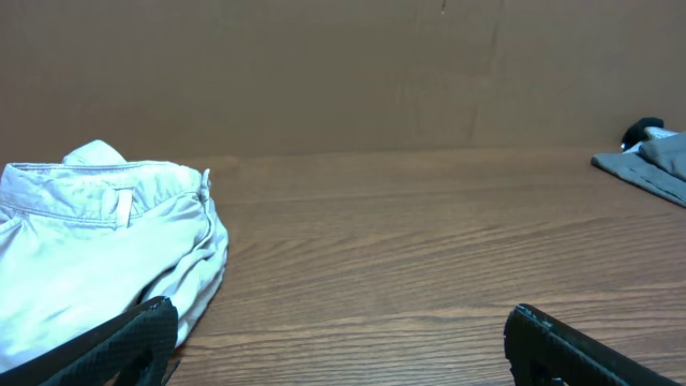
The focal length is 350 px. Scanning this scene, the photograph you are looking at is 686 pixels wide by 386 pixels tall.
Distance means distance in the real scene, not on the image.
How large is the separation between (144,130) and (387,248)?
435 mm

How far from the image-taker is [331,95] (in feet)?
1.899

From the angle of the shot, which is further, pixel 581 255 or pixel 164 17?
pixel 164 17

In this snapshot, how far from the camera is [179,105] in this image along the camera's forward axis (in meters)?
0.544

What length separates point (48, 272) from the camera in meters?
0.255

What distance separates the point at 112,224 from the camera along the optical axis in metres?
0.344

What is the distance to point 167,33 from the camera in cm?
48.8

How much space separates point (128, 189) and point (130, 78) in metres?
0.234

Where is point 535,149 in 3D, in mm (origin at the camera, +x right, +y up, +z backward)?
(374, 87, -679)

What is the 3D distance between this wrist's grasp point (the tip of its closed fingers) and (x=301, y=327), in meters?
0.223

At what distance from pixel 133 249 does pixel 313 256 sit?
17.1 centimetres

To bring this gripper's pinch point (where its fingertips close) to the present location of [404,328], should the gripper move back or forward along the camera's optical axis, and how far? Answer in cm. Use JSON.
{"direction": "forward", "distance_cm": 20.7}

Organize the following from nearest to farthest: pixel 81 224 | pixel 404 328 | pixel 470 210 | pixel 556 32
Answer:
1. pixel 404 328
2. pixel 81 224
3. pixel 470 210
4. pixel 556 32

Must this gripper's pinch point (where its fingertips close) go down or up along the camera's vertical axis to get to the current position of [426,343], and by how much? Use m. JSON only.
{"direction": "down", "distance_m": 0.091}

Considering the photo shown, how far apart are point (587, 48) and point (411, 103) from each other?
33.3 cm

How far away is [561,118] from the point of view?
2.238ft

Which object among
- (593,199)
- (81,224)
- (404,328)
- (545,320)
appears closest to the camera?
(545,320)

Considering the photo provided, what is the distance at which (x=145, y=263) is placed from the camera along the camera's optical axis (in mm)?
274

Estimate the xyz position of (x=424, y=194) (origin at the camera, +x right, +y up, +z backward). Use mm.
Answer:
(118, -1, -510)

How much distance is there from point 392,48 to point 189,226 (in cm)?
40.9

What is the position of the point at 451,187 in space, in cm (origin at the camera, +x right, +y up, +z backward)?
(16.4, 1.1, -53.4)

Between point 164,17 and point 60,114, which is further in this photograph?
point 60,114

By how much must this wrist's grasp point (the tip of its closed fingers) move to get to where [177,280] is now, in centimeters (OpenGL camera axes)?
(-13.3, -3.6, -18.3)

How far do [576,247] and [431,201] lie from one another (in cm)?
18.2

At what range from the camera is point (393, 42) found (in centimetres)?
54.9

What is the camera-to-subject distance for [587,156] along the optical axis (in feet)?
2.166

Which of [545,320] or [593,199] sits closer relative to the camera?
[545,320]
